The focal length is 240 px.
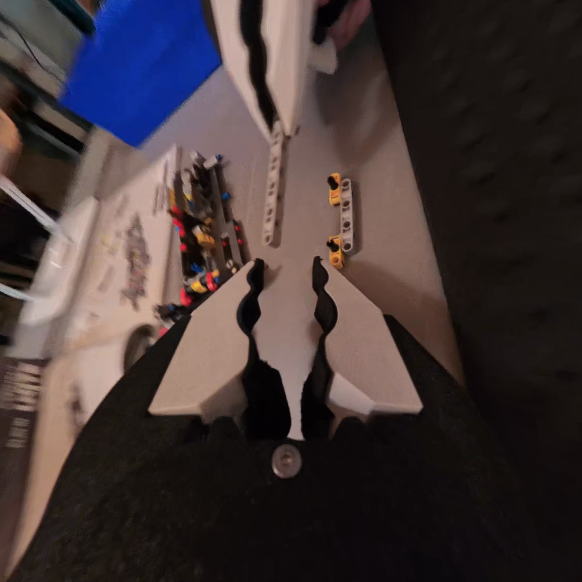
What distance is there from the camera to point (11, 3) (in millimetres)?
3308

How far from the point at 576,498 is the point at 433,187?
5.20 inches

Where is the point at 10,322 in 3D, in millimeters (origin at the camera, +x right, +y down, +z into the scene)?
(-1955, 218, 1699)

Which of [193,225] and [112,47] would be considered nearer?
[193,225]

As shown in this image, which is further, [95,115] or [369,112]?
[95,115]

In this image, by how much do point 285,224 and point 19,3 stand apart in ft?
20.74

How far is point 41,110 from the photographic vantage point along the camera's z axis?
3.20 meters

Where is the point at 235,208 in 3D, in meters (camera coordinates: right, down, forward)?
(-0.054, -0.080, 0.236)

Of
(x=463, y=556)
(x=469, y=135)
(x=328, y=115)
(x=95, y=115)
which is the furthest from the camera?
(x=95, y=115)

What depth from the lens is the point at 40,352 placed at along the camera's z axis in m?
0.38

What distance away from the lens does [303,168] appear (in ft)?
0.67

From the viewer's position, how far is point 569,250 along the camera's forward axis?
92 mm

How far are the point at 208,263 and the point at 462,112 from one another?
20.0 cm

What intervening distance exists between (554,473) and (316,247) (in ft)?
0.49

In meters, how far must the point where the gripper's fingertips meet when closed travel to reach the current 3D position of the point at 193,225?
0.12

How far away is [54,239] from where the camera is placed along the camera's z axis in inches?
19.46

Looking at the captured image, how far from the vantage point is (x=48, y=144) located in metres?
2.90

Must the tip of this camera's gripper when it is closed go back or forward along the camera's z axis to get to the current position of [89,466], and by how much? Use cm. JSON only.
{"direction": "back", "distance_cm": 10.1}

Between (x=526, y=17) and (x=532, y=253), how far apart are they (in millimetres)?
128

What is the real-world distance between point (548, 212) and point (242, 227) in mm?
195

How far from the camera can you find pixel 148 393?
0.218 feet

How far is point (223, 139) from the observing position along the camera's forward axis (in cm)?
28.3

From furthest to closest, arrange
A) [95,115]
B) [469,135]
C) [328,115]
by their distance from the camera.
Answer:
[95,115], [328,115], [469,135]

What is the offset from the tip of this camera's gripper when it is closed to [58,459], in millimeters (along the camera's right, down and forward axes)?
(-239, 188, 99)

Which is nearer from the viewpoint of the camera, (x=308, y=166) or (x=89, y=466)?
(x=89, y=466)

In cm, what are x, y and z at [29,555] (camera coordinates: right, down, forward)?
(-4.5, 4.5, 4.2)

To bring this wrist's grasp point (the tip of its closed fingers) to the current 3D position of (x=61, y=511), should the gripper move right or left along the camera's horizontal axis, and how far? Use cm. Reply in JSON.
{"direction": "left", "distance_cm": 4.3}
